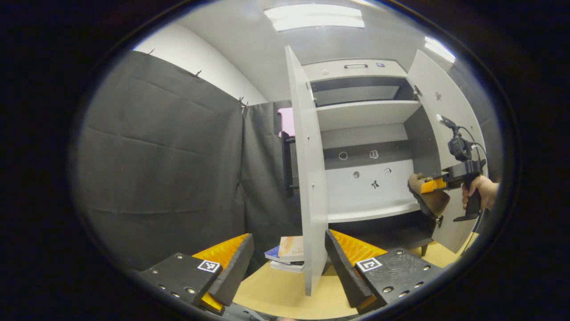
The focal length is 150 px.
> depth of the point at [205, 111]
95.7 centimetres
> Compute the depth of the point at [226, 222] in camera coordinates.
93.7 centimetres
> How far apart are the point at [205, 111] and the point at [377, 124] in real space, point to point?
120.3 centimetres
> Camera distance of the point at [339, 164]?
69.7 centimetres
